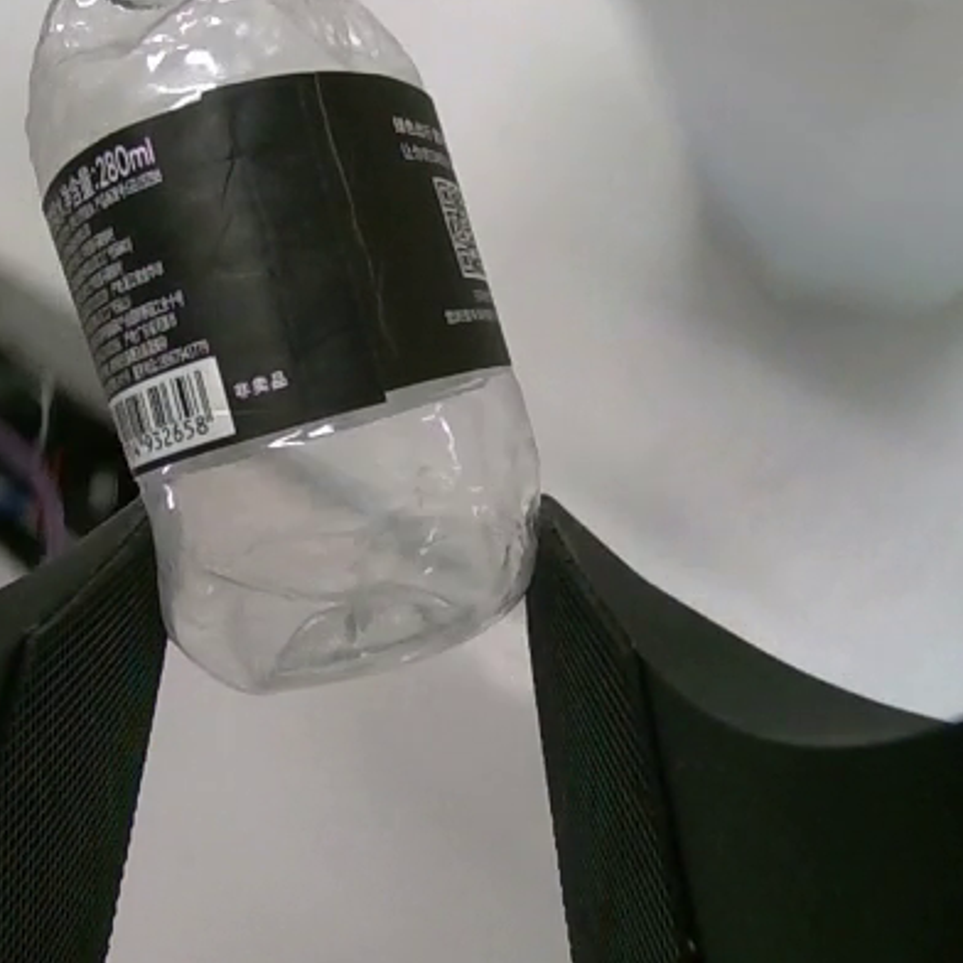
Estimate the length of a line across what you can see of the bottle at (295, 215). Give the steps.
Actual size: about 5.3 cm
Edge pixels: (70, 282), (449, 170)
Apparent size = sqrt((449 - 70)^2 + (282 - 170)^2) = 395 px
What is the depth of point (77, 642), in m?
0.101
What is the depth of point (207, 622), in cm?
12.5
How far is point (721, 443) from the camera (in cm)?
43.7
